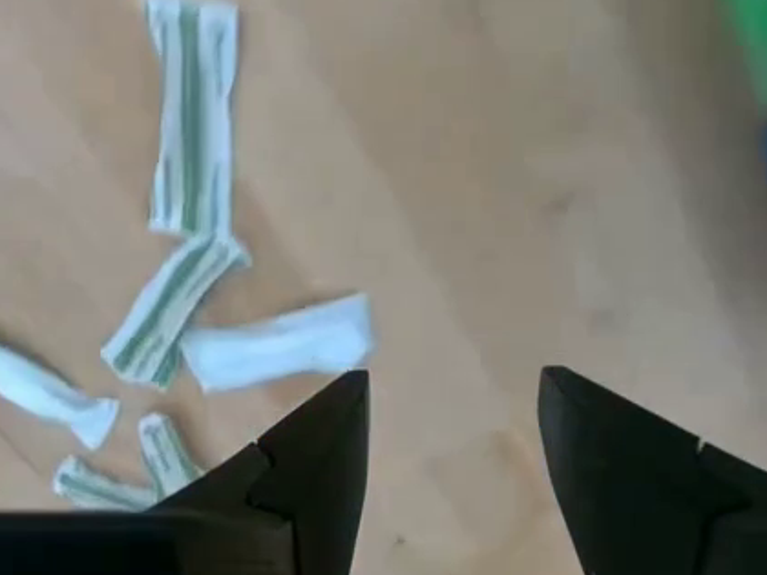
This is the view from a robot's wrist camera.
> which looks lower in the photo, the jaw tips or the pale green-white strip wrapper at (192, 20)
the jaw tips
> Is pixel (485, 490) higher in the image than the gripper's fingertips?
no
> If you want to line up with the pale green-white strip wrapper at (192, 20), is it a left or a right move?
left
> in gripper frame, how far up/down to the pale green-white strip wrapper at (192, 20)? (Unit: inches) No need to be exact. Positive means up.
3
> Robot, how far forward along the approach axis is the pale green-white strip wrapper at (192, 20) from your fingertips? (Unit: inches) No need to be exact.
5
